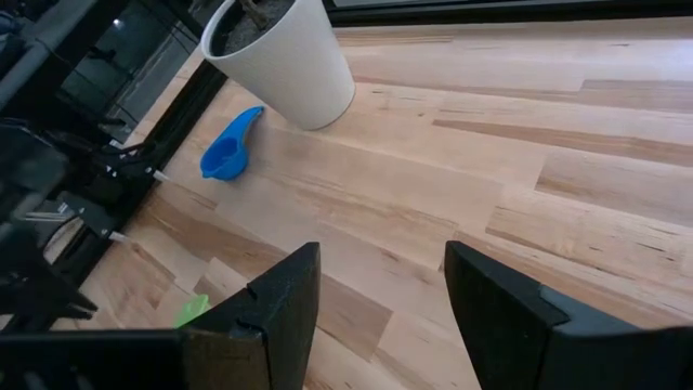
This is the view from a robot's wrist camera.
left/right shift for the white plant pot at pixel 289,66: Left 7.2 cm
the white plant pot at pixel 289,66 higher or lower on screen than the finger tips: Higher
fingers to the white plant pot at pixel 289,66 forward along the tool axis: 26.8 cm
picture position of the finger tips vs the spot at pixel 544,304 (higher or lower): Higher
